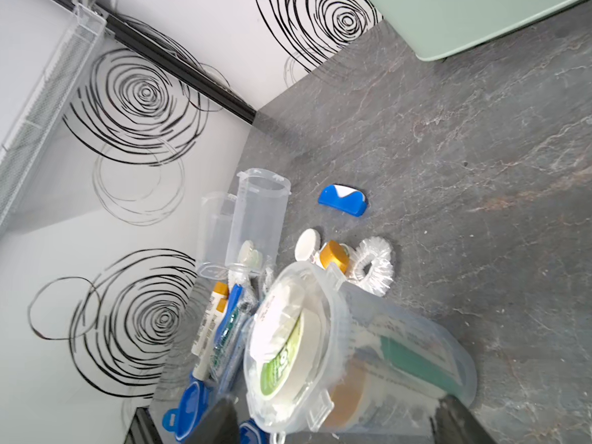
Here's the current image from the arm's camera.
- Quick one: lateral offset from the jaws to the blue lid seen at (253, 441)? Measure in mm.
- 96 mm to the left
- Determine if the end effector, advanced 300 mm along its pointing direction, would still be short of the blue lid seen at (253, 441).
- No
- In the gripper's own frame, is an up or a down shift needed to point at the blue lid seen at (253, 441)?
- Down
